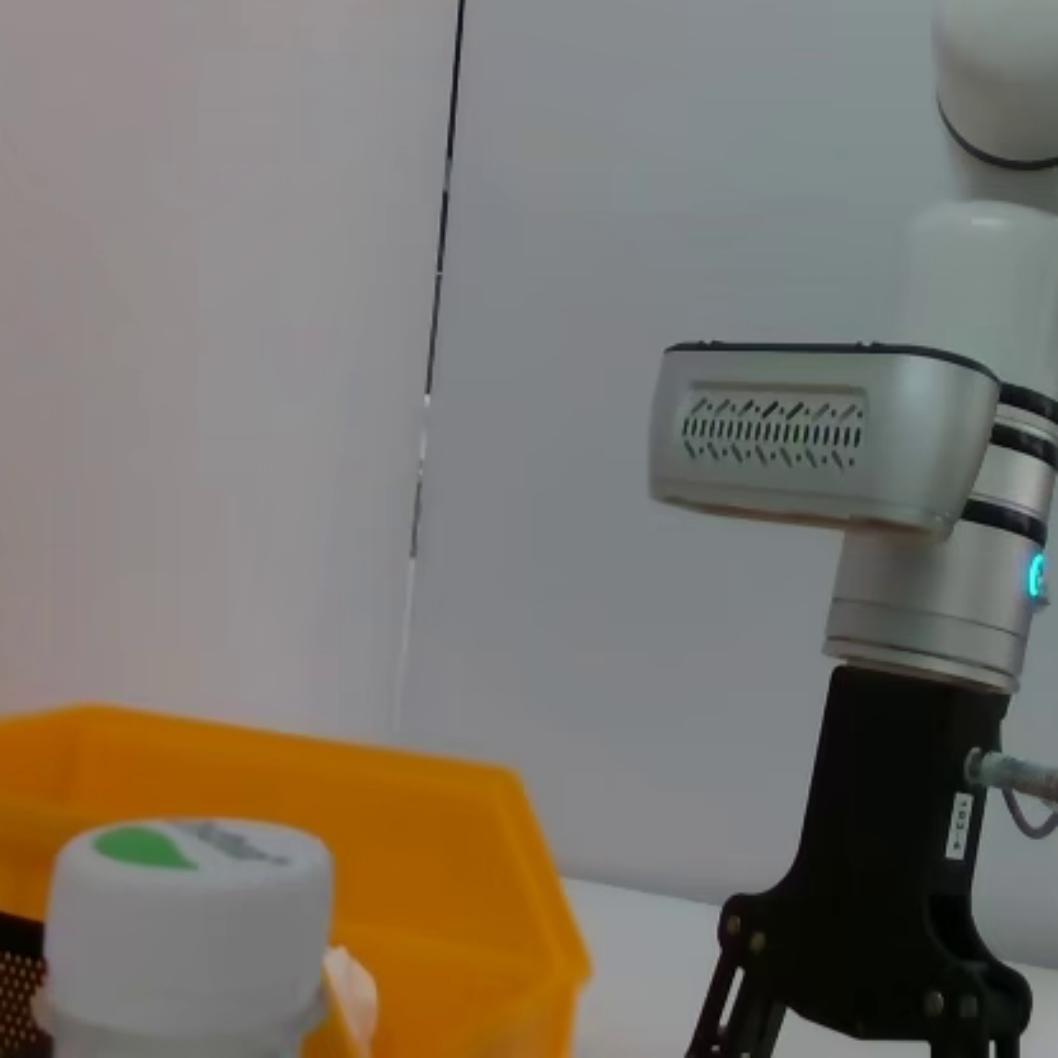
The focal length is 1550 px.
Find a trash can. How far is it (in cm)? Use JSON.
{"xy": [258, 832], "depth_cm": 19.1}
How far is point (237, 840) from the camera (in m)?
0.186
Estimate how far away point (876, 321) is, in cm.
82.1
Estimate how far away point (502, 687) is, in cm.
87.1
